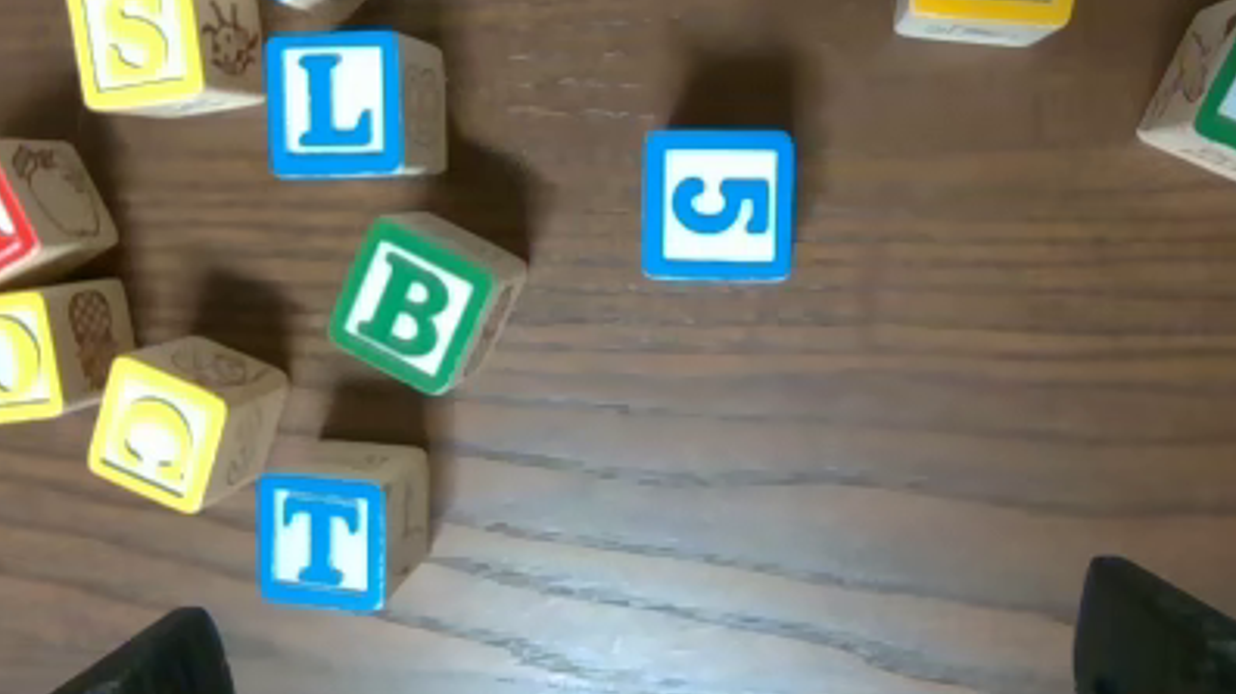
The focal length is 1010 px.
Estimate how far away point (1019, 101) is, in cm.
22.0
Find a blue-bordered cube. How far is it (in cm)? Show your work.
Position in the image: (714, 169)
Edges: (719, 132), (719, 281)
Size in pixels = 281 - 132 = 149 px
Actual size ≈ 3.0 cm
Distance = focal length × actual size / size in pixels = 1010 × 3.0 / 149 = 20.3 cm
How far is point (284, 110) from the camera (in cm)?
21.6
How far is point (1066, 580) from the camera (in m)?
0.230
